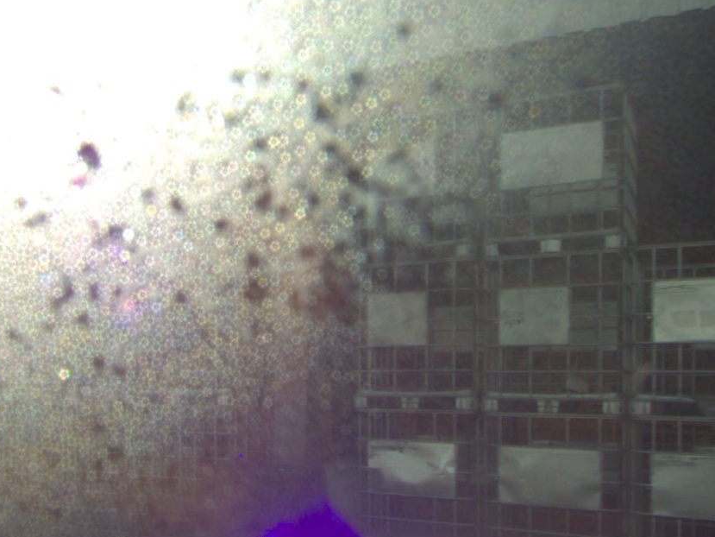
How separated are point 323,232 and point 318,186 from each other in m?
0.40

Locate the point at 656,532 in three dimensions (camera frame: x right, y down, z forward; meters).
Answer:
(2.74, 2.39, 8.41)

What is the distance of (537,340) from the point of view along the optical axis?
6659 millimetres

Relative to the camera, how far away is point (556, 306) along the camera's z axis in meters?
6.64

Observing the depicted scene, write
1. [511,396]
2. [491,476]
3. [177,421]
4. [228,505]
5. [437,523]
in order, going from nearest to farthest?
[228,505] → [491,476] → [511,396] → [437,523] → [177,421]

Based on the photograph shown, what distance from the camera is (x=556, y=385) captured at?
26.5 feet

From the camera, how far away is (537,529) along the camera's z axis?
7.77m

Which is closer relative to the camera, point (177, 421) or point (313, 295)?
point (313, 295)

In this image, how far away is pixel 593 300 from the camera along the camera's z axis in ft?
26.3

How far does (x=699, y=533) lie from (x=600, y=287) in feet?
7.80

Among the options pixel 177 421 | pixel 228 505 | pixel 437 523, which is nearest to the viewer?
pixel 228 505

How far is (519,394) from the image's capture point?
823 centimetres

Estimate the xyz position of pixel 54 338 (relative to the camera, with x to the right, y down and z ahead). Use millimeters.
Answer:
(-3046, 655, 8174)

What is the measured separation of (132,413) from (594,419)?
4.22 meters

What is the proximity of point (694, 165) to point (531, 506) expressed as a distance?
9.56 m

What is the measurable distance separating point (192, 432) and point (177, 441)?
0.89 ft

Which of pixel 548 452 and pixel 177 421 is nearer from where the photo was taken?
pixel 548 452

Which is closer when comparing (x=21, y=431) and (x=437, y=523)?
(x=437, y=523)

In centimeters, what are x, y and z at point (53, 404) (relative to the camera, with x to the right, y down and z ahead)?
(-304, 129, 810)

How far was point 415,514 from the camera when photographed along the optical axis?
27.4ft

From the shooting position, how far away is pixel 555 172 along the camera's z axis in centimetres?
674

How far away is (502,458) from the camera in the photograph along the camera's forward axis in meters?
6.79

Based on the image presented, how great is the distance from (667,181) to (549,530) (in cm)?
910
